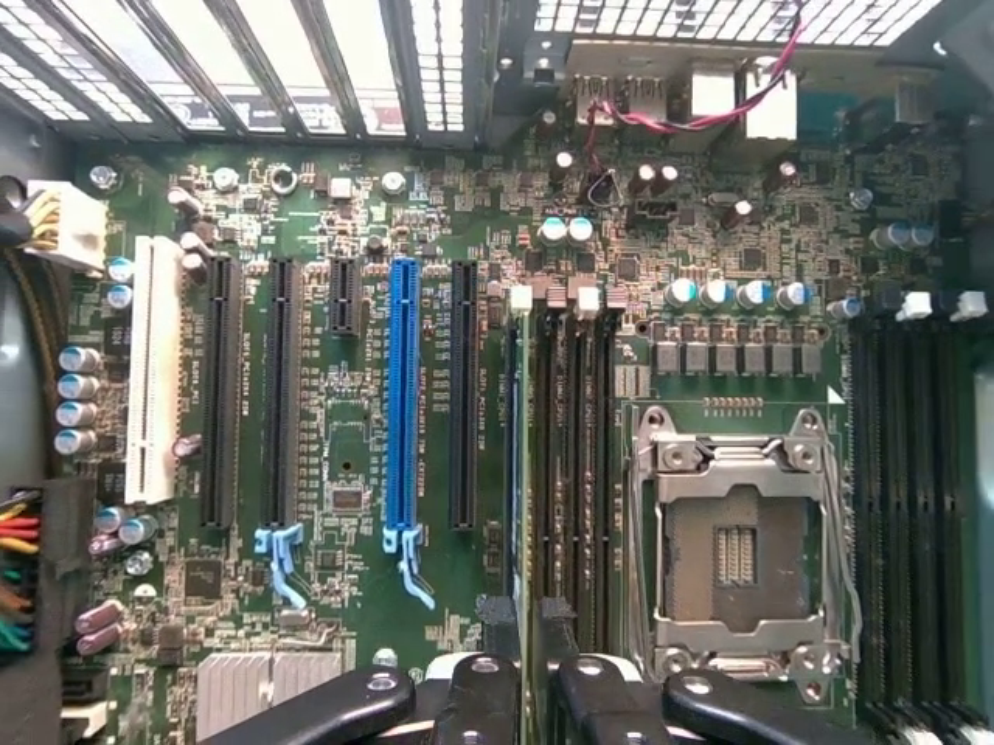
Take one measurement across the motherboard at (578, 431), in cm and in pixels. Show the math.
True size: about 27.9 cm
Opposite edges: (58, 448), (865, 422)
Size in pixels = sqrt((865 - 58)^2 + (448 - 422)^2) = 807 px
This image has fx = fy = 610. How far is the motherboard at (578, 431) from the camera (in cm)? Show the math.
Depth = focal length * true size / size in pixels = 610 * 27.9 / 807 = 21.1 cm
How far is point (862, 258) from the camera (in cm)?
22.6
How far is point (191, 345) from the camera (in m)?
0.211
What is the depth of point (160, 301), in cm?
20.2
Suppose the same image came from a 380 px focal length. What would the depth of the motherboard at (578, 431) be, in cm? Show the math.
Depth = focal length * true size / size in pixels = 380 * 27.9 / 807 = 13.1 cm
